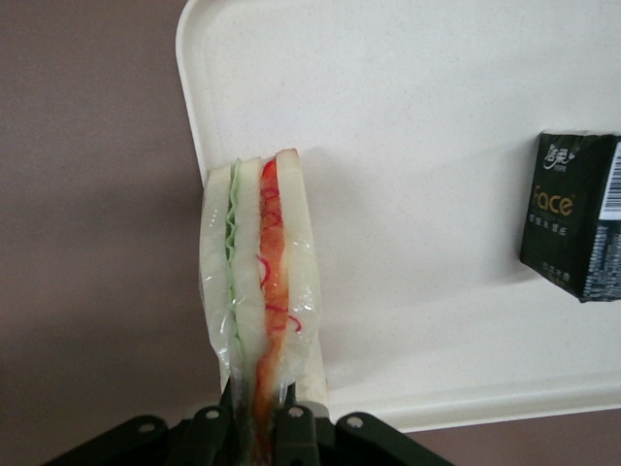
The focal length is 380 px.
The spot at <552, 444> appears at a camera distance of 26 cm.
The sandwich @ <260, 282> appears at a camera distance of 13 cm.
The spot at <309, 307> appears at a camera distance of 13 cm.
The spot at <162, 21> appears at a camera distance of 19 cm.
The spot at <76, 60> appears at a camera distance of 19 cm.
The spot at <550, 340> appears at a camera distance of 24 cm.
